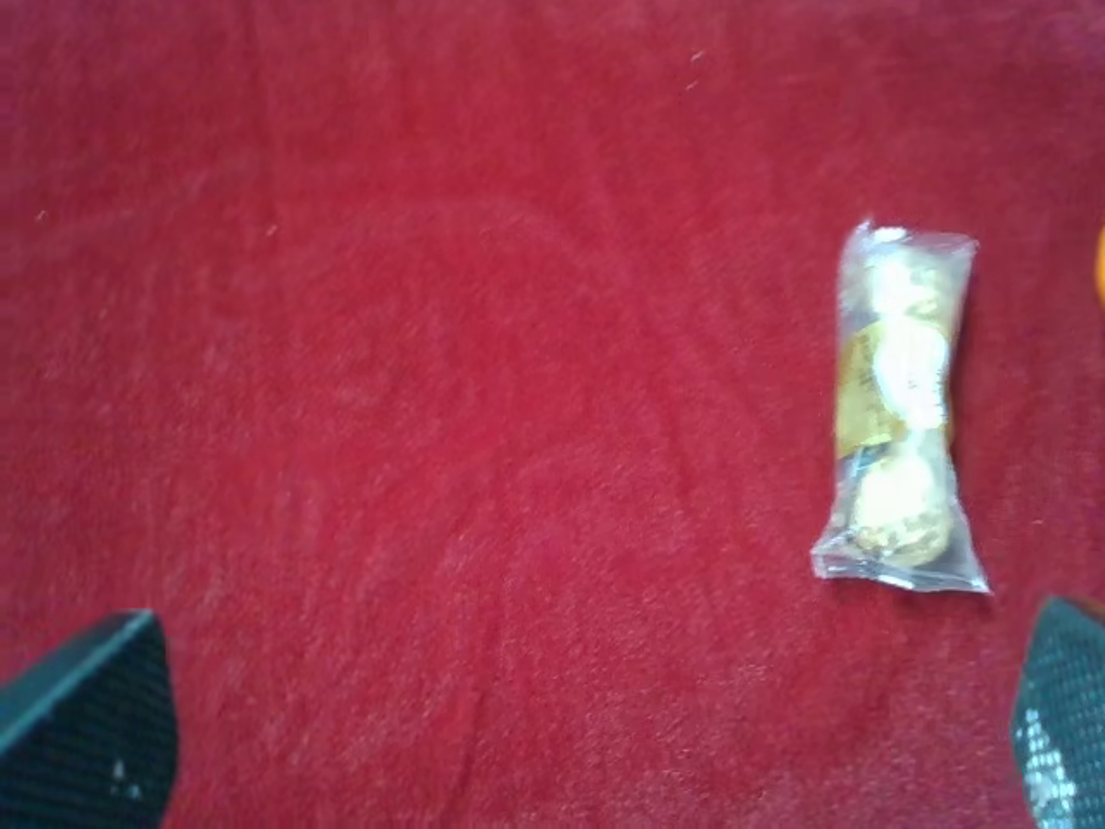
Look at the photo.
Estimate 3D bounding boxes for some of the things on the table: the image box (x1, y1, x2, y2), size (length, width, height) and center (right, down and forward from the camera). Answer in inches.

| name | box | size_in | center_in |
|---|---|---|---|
| clear wrapped candy pack | [811, 223, 989, 592] | [5.2, 2.1, 1.5] | [4.7, -0.2, 14.2] |

